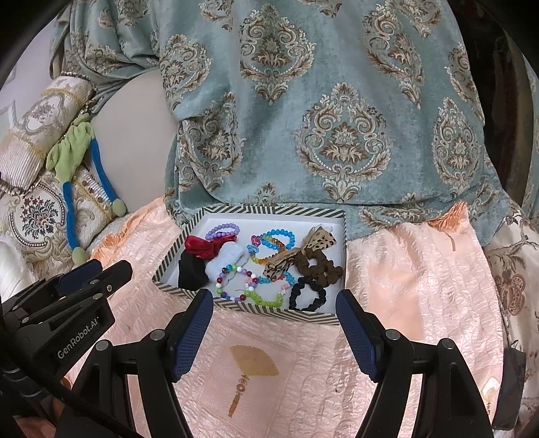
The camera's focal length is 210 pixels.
the depth move for the brown scrunchie located at x=326, y=274 to reach the striped-rimmed white box located at x=255, y=219, relative to the camera, is farther
Pushing the black scrunchie located at x=319, y=302 to the striped-rimmed white box located at x=255, y=219 moves it, in depth from the camera, farther
In image terms, the vertical direction the black scrunchie located at x=319, y=302 must move to reach the striped-rimmed white box located at x=255, y=219 is up.
